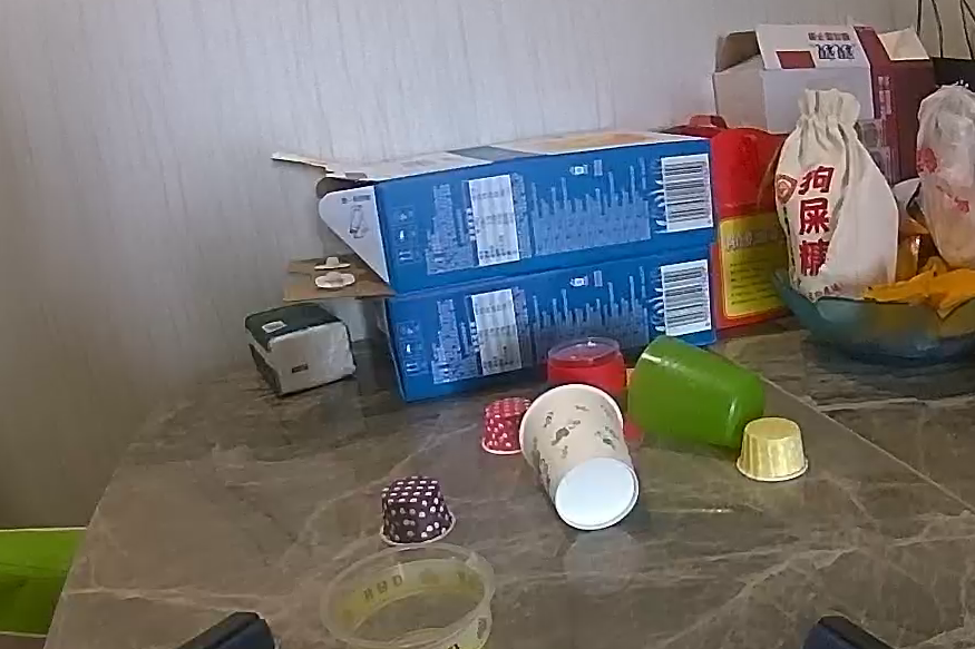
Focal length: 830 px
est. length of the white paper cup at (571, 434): 96 millimetres
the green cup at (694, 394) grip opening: 87 millimetres
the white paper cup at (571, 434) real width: 59 millimetres
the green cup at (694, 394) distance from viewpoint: 558 millimetres
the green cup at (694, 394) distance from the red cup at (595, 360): 74 millimetres
